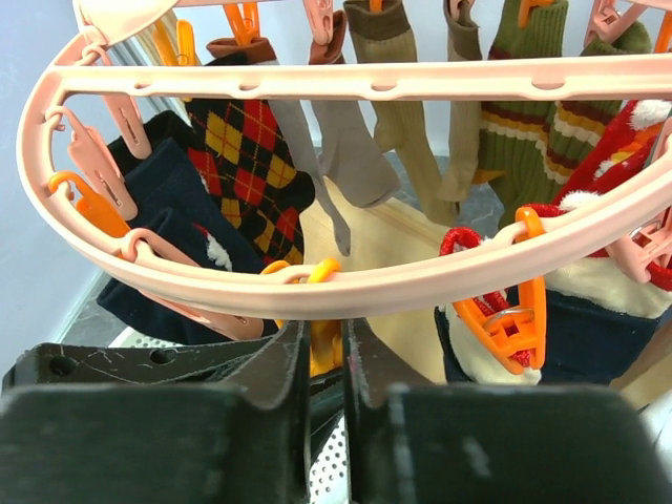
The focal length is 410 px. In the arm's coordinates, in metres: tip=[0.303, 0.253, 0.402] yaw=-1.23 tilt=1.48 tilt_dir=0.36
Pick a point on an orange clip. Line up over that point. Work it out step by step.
Orange clip: at (511, 331)
Going straight down, the gripper lands at: (328, 310)
Gap right in the picture: about 0.066 m
Gap up in the picture: about -0.003 m
Picture right, in the arm's axes = (cos(yaw), sin(yaw)) = (cos(-1.23), sin(-1.23)) = (0.334, -0.942)
Picture up, in the arm's axes = (-sin(yaw), cos(yaw)) = (0.942, 0.334)
Move = gap right * picture right + gap up * picture up = 0.066 * (0.334, -0.942) + (-0.003) * (0.942, 0.334) = (0.019, -0.063) m
Goal = tip + move = (0.303, 0.253) + (0.019, -0.063) = (0.322, 0.190) m
Length of the move = sqrt(0.019^2 + (-0.063)^2) = 0.066 m
Lined up to begin with (within 0.02 m)? 0.066 >= 0.02, so no
